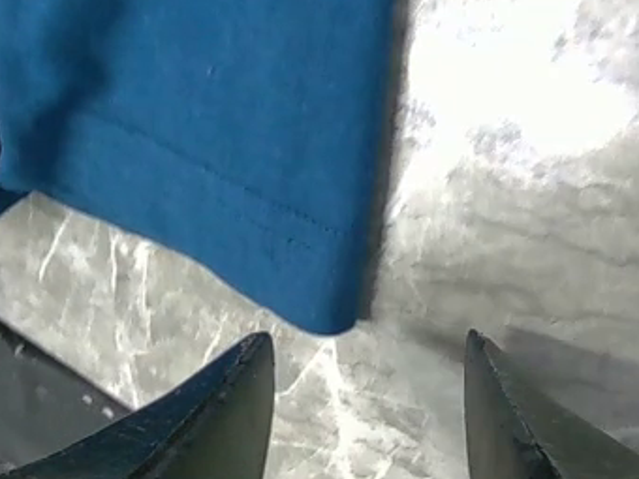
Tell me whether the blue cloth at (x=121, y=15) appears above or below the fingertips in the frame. The blue cloth at (x=121, y=15) appears above the fingertips in the frame.
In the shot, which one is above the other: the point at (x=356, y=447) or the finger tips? The finger tips appear above the point at (x=356, y=447) in the shot.
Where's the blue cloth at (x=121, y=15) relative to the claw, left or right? Left, that's it.
